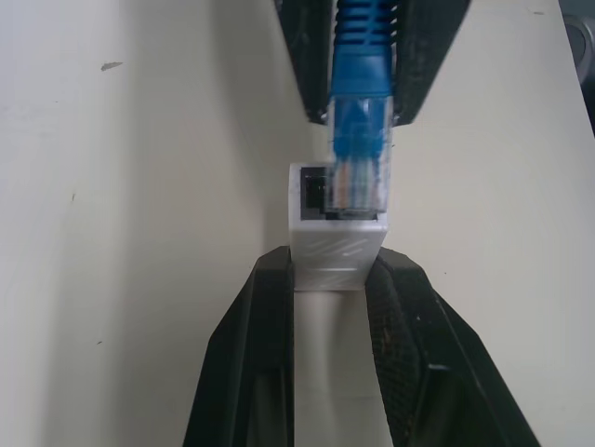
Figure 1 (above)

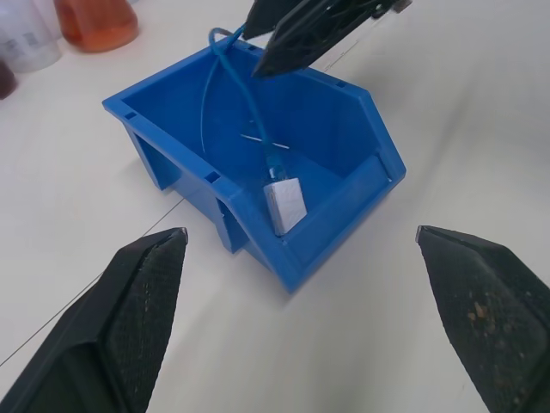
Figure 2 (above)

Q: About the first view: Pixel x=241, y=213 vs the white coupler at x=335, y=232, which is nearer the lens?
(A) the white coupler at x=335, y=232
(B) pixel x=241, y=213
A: A
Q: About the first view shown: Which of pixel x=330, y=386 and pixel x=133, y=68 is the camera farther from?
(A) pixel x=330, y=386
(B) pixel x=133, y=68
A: B
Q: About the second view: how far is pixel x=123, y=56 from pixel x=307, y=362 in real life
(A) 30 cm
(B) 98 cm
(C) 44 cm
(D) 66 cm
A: C
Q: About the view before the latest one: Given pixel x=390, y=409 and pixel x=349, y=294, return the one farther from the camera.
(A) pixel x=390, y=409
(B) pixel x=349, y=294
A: B
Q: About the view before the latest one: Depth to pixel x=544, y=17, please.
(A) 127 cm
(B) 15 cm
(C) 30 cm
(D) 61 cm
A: B
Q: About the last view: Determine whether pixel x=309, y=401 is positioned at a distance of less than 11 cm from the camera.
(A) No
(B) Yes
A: A
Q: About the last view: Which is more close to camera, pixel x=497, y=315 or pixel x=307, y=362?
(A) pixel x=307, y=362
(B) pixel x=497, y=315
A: B
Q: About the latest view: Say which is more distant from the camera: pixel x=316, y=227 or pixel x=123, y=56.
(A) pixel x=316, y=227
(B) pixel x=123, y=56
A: B
